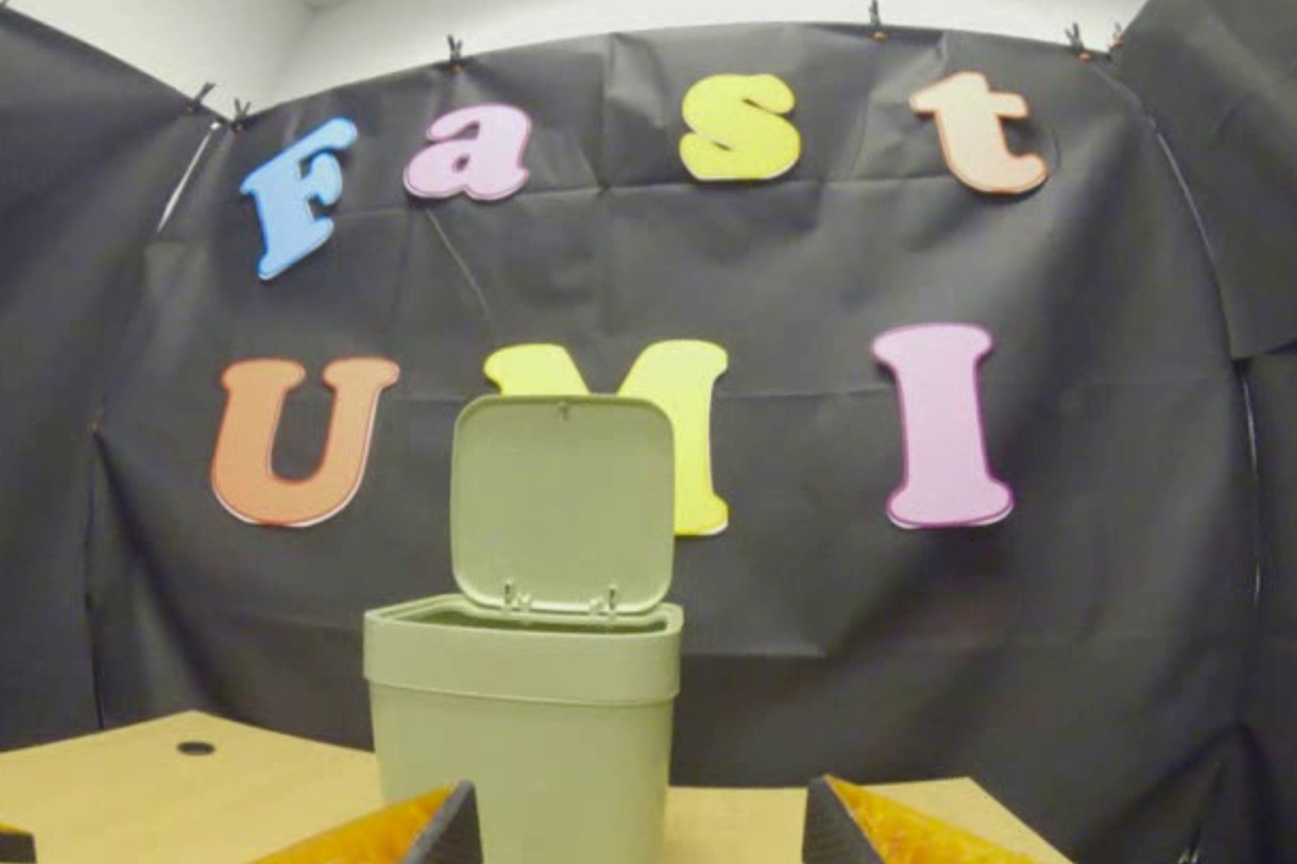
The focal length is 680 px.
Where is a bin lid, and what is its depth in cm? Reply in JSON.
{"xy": [557, 455], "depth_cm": 57.0}
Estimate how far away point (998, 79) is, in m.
0.842
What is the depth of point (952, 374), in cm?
81.5
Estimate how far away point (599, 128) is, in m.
1.002
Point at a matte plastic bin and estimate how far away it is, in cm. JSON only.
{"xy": [521, 667], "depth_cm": 38.2}
